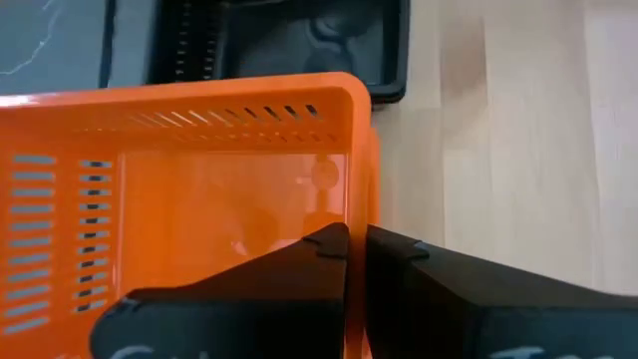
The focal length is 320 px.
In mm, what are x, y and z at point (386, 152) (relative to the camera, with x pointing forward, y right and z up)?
(372, 74, 36)

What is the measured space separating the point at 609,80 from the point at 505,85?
0.304 feet

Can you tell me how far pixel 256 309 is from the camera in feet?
0.120

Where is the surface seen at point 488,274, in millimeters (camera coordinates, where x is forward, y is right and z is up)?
(54, 28, -15)

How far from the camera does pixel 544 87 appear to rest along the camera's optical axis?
33.5cm

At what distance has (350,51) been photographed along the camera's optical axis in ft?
1.276

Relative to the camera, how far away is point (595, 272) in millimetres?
302

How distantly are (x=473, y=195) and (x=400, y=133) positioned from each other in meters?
0.104

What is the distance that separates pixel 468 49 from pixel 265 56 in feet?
0.804

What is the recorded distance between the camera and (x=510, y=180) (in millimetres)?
332

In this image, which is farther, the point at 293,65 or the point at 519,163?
the point at 293,65

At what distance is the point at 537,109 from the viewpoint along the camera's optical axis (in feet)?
1.095

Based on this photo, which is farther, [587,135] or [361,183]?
[587,135]

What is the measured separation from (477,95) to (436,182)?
107 mm

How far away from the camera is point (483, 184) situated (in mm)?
339

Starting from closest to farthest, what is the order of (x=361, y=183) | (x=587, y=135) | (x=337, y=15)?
(x=361, y=183)
(x=587, y=135)
(x=337, y=15)

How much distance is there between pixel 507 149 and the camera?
0.337 m
